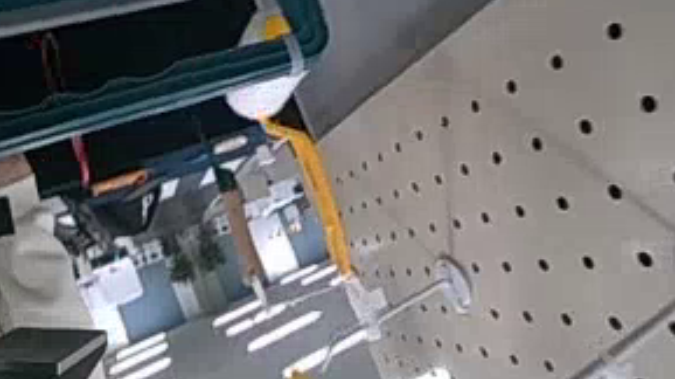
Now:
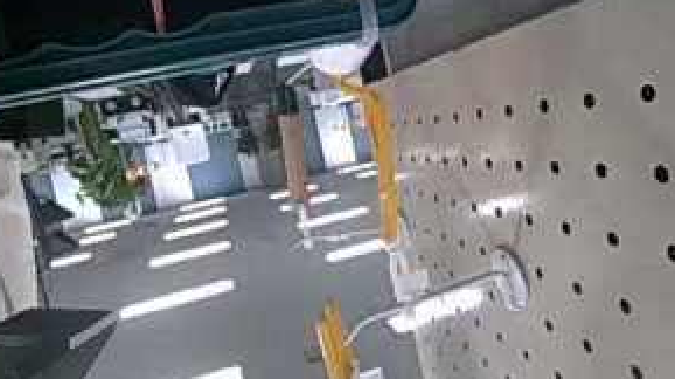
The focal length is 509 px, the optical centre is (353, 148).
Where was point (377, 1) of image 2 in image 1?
[299, 41]
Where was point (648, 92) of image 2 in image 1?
[511, 85]
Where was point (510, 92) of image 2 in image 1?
[417, 120]
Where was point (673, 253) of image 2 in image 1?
[562, 204]
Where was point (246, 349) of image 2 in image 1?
out of view
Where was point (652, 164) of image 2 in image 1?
[529, 139]
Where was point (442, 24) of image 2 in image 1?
[354, 88]
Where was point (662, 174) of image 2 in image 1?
[537, 143]
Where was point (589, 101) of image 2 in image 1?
[475, 107]
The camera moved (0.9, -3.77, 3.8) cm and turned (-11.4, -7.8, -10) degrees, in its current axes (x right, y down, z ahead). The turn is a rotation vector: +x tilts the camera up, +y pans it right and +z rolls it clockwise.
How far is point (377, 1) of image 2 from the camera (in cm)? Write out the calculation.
Match in image 1: (299, 41)
Lens distortion: small
With the camera's turn undone = (299, 41) rotated by (11.4, 7.8, 10) degrees = (397, -72)
Parallax in y = -72 - 1 = -73 px
Pixels from centre = -72 - 148 = -220 px
Depth = (focal length * move down - pixels from centre * move ahead) / parallax = (509 * (-3.77) - (-220) * 3.8) / (-73) = (-1918.93 - (-836)) / (-73) = -1082.93 / (-73) = 14.8 cm
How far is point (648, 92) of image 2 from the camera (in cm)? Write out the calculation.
Match in image 1: (511, 85)
Lens distortion: small
With the camera's turn undone = (511, 85) rotated by (11.4, 7.8, 10) degrees = (618, 10)
Parallax in y = 10 - 92 = -82 px
Pixels from centre = 10 - 148 = -138 px
Depth = (focal length * move down - pixels from centre * move ahead) / parallax = (509 * (-3.77) - (-138) * 3.8) / (-82) = (-1918.93 - (-524.4)) / (-82) = -1394.53 / (-82) = 17.0 cm
